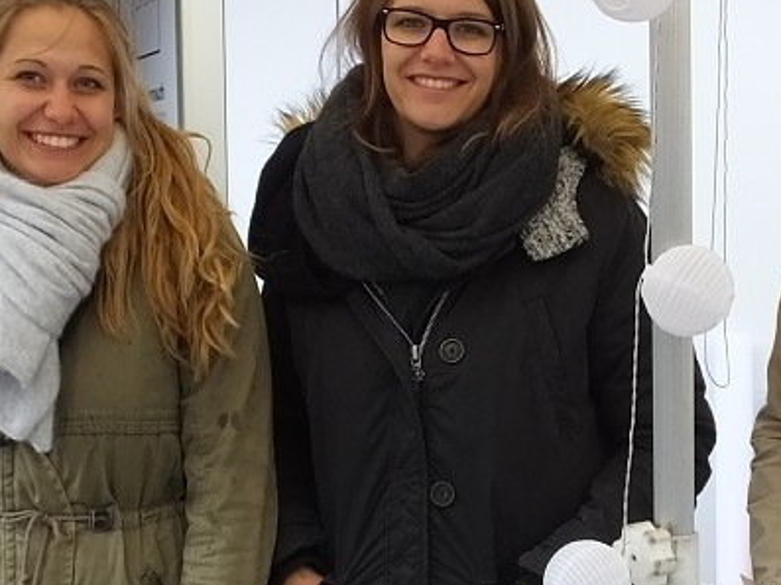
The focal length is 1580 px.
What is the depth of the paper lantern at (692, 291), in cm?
143.9
